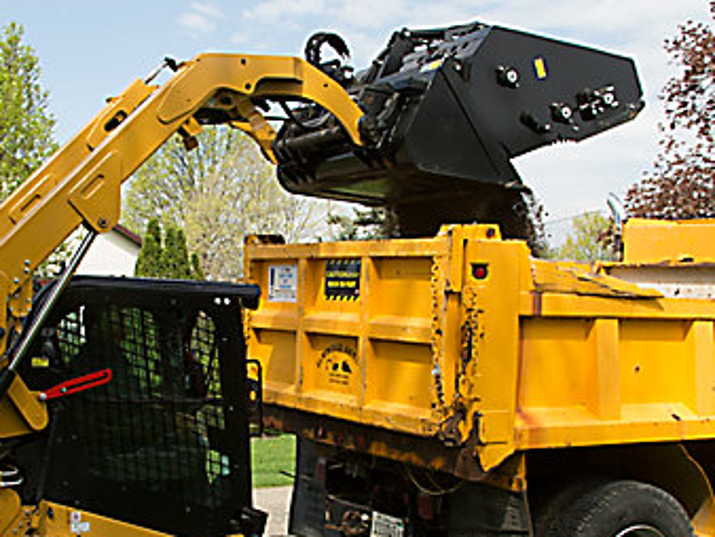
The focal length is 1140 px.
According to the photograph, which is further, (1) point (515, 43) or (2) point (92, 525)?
(1) point (515, 43)

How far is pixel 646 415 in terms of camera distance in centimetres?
645

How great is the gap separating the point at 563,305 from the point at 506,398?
0.61m

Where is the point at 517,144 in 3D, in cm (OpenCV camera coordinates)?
(92, -71, 674)

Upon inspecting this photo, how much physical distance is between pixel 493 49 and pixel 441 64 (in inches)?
14.5

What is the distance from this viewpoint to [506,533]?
6.10 meters

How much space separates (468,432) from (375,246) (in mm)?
1259

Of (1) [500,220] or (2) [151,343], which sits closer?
(2) [151,343]

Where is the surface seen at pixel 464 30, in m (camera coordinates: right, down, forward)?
(0.61, -1.37, 6.75)

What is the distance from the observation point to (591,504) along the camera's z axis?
626cm

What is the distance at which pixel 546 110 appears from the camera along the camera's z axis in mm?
6878

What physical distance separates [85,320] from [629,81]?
3687mm

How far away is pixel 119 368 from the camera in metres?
5.81

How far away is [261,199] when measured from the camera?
39.4 metres

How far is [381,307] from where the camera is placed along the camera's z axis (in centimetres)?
640

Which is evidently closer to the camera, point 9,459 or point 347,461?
point 9,459

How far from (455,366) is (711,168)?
10195mm

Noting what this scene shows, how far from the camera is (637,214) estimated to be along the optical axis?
16.1 m

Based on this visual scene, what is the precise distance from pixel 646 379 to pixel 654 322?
0.32m

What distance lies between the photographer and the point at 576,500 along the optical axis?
20.7ft

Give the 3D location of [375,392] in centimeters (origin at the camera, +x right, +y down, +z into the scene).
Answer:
(10, 70, 642)
